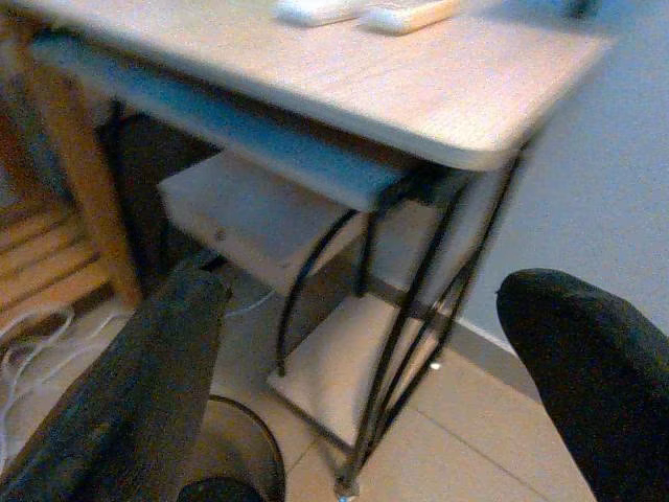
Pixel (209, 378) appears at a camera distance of 9 centimeters.
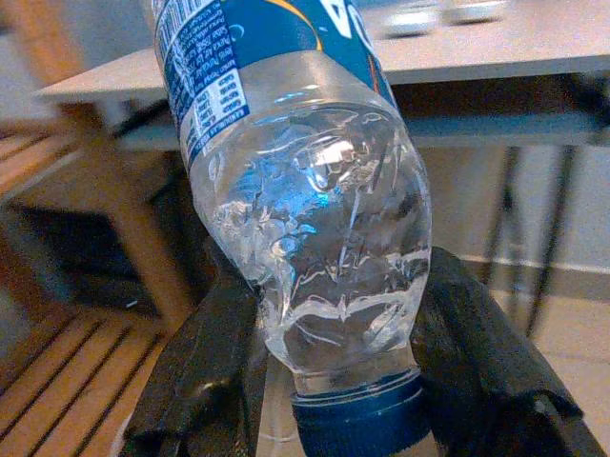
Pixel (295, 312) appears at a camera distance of 7 centimeters.
